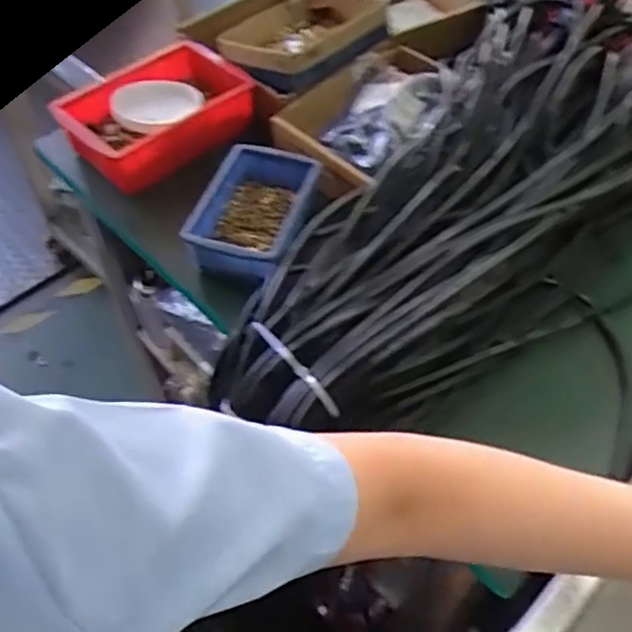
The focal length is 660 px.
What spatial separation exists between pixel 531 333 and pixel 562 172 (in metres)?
0.174

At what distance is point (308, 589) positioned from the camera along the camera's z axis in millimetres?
995

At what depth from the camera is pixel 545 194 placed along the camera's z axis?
619mm

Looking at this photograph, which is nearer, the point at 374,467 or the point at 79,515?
the point at 79,515

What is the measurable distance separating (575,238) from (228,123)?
39.7 centimetres

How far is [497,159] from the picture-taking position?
0.652 m

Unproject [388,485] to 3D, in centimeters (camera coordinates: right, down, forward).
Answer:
(3.8, 8.9, 34.5)

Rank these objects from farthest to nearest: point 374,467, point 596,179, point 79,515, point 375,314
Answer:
point 596,179, point 375,314, point 374,467, point 79,515

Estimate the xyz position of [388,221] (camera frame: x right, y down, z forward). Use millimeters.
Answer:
(67, -87, 607)

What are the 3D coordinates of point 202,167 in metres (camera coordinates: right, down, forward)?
(-0.129, -0.170, 0.751)

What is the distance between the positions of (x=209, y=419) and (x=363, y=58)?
61.9 centimetres

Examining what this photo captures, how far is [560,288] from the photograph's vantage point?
0.604 meters

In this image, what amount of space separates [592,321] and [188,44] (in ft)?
1.821

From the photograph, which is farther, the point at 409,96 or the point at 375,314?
the point at 409,96

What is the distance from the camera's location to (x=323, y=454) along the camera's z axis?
0.315 metres

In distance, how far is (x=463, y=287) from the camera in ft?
1.794

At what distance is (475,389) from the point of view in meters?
0.533

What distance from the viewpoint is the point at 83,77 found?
3.189 feet

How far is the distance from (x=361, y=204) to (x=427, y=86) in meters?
0.210

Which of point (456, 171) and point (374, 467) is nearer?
point (374, 467)

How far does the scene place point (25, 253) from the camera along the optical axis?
5.623 ft

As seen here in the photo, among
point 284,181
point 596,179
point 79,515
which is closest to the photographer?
point 79,515

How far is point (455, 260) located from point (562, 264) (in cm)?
11.3
